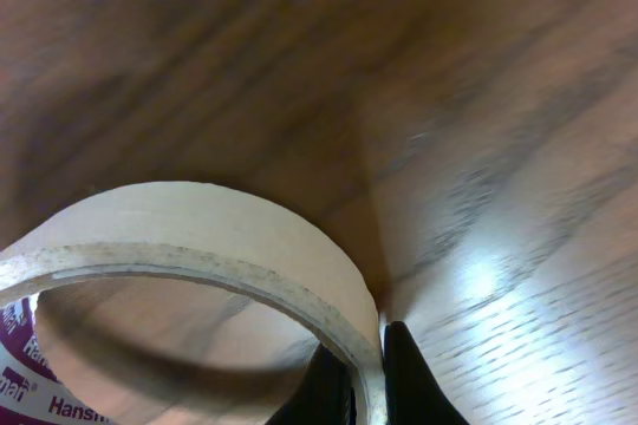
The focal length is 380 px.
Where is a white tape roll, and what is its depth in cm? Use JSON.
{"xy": [195, 231], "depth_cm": 6.6}
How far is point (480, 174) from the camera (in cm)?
8.3
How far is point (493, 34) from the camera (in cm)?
7.1
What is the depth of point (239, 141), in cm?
8.0
